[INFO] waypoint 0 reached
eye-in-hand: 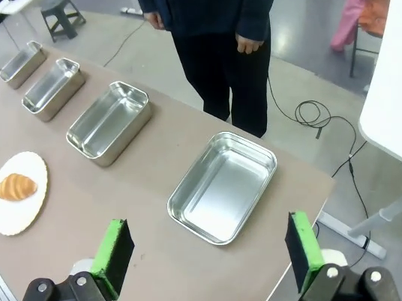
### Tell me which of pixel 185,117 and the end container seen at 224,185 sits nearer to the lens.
end container seen at 224,185

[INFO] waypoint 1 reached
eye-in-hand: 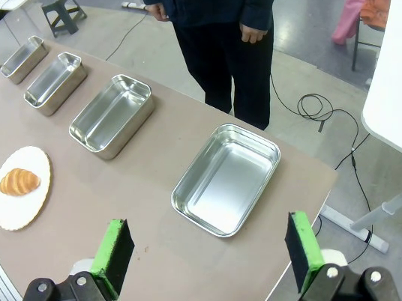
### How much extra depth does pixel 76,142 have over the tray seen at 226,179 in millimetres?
104

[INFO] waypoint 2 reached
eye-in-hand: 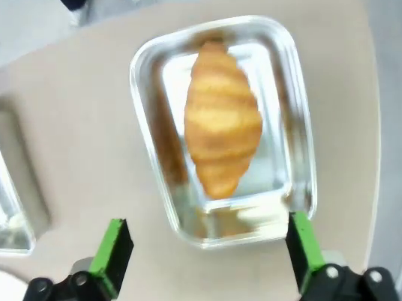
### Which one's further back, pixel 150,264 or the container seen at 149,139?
pixel 150,264

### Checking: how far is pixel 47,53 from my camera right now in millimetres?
247

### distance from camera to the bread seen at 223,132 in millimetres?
210

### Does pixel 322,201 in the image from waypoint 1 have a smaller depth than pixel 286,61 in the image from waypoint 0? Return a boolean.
true

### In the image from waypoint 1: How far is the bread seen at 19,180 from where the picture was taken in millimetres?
537

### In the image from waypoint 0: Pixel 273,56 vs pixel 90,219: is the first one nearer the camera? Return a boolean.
false

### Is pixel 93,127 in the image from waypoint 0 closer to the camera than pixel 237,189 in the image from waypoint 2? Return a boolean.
false

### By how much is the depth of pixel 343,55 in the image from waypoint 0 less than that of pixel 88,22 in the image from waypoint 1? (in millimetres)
728

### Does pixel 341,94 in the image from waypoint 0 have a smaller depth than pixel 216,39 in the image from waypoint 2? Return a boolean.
false

